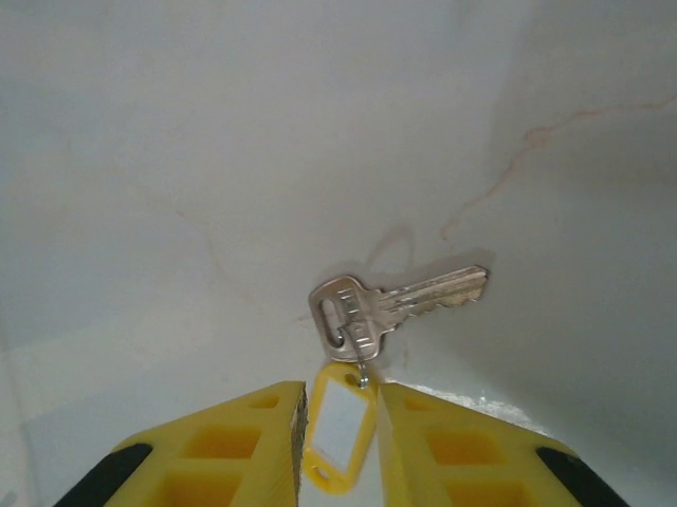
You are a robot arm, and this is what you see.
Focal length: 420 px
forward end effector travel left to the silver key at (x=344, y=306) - 3.3 centimeters
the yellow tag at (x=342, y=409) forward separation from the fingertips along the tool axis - 2.3 centimeters
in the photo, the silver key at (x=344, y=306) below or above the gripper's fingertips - above
